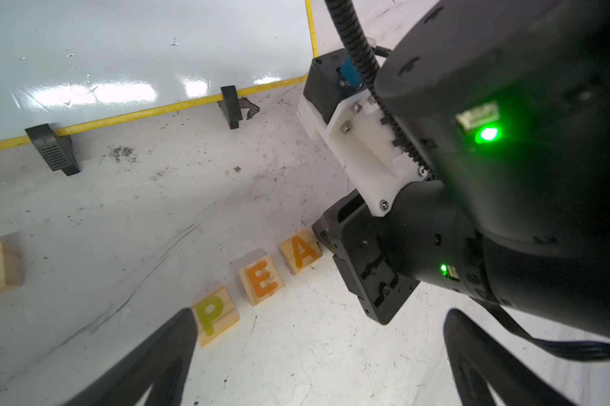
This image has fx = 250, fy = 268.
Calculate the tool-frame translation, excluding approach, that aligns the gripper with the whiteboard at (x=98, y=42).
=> Shift 17.4 centimetres to the left and 9.4 centimetres up.
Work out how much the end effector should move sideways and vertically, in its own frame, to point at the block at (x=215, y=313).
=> To line the gripper up with the block at (x=215, y=313) in its own frame, it should move 8.2 centimetres to the left and 8.0 centimetres down.
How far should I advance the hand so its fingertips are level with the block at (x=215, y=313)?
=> About 6.4 centimetres along the axis.
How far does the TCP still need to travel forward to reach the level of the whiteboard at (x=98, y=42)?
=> 15.4 centimetres.
